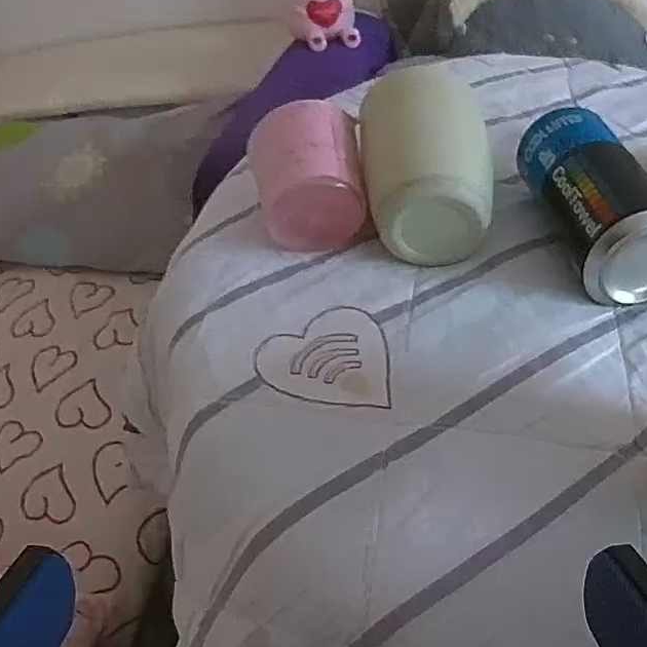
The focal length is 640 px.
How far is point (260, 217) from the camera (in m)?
0.38
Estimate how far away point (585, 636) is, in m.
0.20
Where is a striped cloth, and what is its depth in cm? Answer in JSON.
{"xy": [392, 462], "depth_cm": 25.9}
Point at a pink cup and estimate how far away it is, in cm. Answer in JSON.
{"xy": [301, 151], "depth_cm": 32.8}
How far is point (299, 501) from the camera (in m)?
0.25
